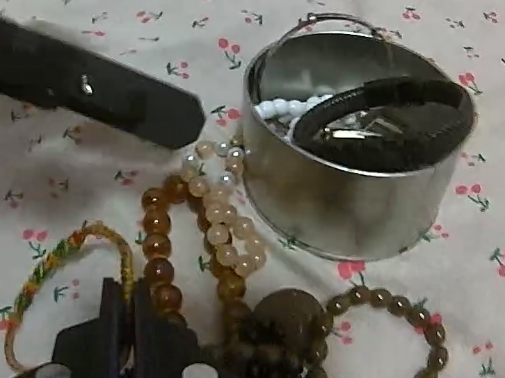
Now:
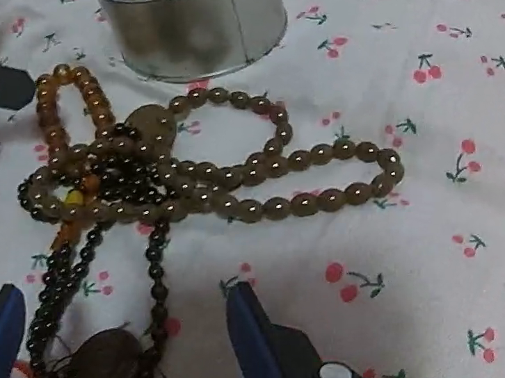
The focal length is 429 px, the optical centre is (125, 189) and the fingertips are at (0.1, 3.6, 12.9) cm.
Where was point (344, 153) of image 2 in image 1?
out of view
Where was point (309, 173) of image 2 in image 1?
out of view
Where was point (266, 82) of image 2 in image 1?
[426, 286]
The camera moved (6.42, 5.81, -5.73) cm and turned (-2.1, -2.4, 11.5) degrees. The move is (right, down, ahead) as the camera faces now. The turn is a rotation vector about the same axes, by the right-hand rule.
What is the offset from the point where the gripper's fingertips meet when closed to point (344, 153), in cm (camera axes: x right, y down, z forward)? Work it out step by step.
Same point in image 1: out of view, so can't triangulate
Depth ~ 14.9 cm
Right of the camera ~ 8.4 cm
Down from the camera ~ -1.4 cm
From the fingertips = (right, down, depth) - fingertips = (8.4, -1.4, 14.9) - (0.1, 3.6, 12.9) = (8.3, -5.0, 2.0) cm
Between the fingers? no
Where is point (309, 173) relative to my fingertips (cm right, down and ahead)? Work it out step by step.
Same point in image 1: out of view, so can't triangulate
Depth ~ 15.1 cm
Right of the camera ~ 6.9 cm
Down from the camera ~ -0.6 cm
From the fingertips = (right, down, depth) - fingertips = (6.9, -0.6, 15.1) - (0.1, 3.6, 12.9) = (6.8, -4.2, 2.2) cm
Between the fingers? no
